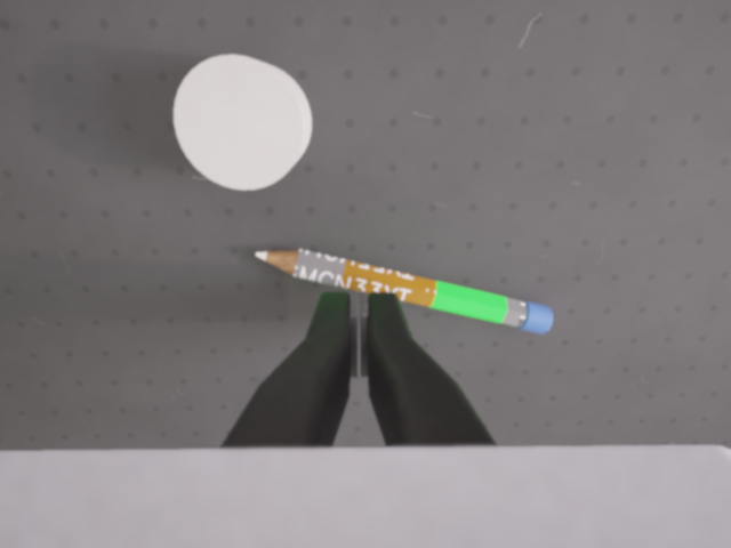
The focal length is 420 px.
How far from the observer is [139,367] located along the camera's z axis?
164 millimetres

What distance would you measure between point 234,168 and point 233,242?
0.039 meters

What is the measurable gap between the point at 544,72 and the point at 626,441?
160 millimetres

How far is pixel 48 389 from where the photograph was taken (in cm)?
16.7

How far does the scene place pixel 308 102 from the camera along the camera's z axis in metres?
0.128

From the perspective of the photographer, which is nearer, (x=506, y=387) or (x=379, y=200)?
(x=379, y=200)

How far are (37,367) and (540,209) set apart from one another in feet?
0.647

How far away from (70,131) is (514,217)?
0.145 metres

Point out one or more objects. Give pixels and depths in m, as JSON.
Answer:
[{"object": "cylinder", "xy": [241, 121], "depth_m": 0.107}, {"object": "pencil", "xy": [411, 289], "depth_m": 0.143}]

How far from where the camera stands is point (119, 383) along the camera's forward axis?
167 mm

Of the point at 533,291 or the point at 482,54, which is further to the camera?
the point at 533,291

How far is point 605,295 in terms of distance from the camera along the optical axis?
0.157m

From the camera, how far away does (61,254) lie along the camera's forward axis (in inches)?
5.70

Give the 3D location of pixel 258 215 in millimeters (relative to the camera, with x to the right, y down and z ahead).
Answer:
(-36, -20, 141)

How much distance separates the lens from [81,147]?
13.1 cm

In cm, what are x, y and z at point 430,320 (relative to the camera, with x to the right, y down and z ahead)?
(2.4, 1.8, 15.9)

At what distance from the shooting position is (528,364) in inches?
6.62
